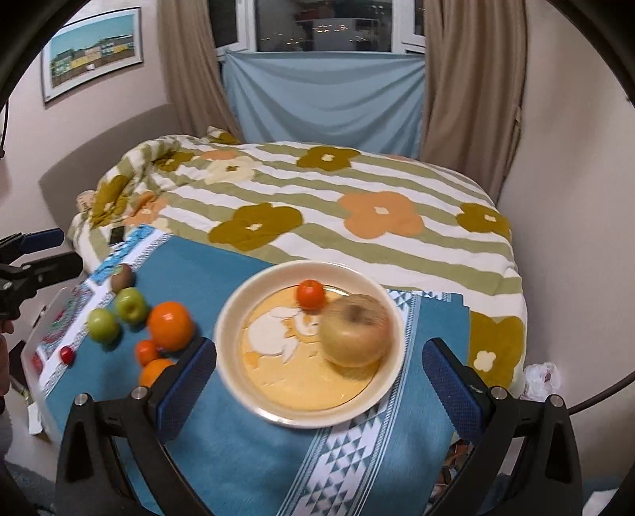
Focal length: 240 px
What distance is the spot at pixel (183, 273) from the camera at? 35.2 centimetres.
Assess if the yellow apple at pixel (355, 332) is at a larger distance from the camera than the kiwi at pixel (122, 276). No.
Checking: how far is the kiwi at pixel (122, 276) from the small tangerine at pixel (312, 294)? 31.7 centimetres.
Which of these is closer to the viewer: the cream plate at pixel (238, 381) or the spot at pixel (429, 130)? The cream plate at pixel (238, 381).
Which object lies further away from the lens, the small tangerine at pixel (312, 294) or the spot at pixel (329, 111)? The spot at pixel (329, 111).
